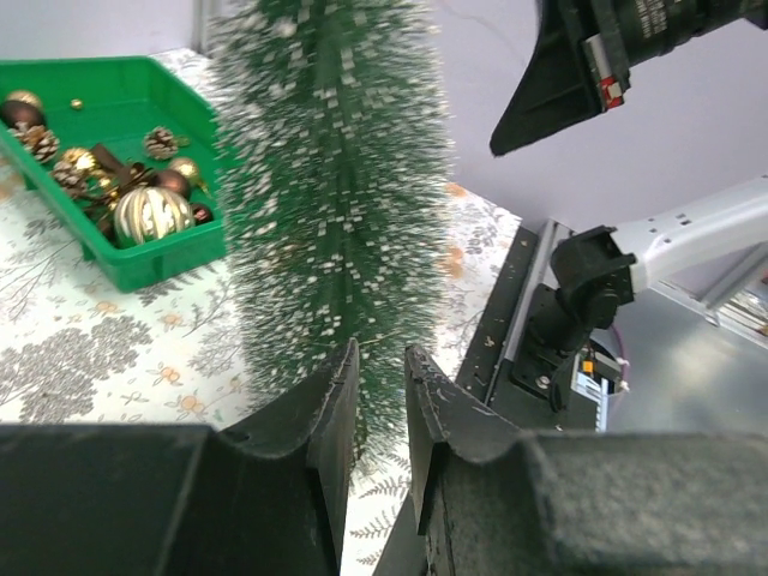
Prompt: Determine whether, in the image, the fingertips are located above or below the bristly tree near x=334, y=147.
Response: below

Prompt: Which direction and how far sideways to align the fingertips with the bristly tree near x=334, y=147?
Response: 1.5 cm left

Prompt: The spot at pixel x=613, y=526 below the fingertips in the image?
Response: yes

